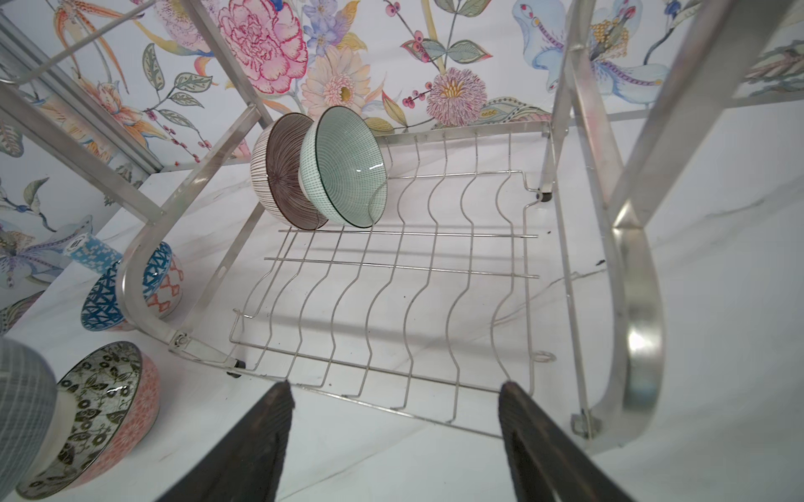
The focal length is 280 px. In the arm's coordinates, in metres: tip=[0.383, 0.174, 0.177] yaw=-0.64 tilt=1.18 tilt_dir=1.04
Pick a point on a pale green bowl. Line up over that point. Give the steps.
Pale green bowl: at (348, 165)
Spot straight below the gripper: (446, 447)
Gap right in the image ~ -0.068 m
Gap up in the image ~ 0.244 m
Image right, in the arm's axes = (cos(yaw), sin(yaw)) = (cos(-0.64), sin(-0.64)) = (0.802, -0.597)
Image up, in the arm's axes = (-sin(yaw), cos(yaw)) = (0.597, 0.802)
Move = gap right * image right + gap up * image up = -0.068 * (0.802, -0.597) + 0.244 * (0.597, 0.802) = (0.091, 0.236) m
Goal = tip + move = (0.383, 0.174) + (0.091, 0.236) = (0.474, 0.410) m
Distance to move = sqrt(0.091**2 + 0.236**2) = 0.253 m
Already lined up (within 0.02 m)? 0.253 >= 0.02, so no
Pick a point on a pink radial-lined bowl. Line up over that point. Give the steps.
Pink radial-lined bowl: at (283, 174)
Spot straight below the gripper: (446, 447)
Gap right in the image ~ -0.114 m
Gap up in the image ~ 0.196 m
Image right, in the arm's axes = (cos(yaw), sin(yaw)) = (cos(-0.64), sin(-0.64)) = (0.802, -0.597)
Image up, in the arm's axes = (-sin(yaw), cos(yaw)) = (0.597, 0.802)
Move = gap right * image right + gap up * image up = -0.114 * (0.802, -0.597) + 0.196 * (0.597, 0.802) = (0.026, 0.225) m
Goal = tip + move = (0.383, 0.174) + (0.026, 0.225) = (0.409, 0.399) m
Distance to move = sqrt(0.026**2 + 0.225**2) = 0.226 m
Already lined up (within 0.02 m)? 0.226 >= 0.02, so no
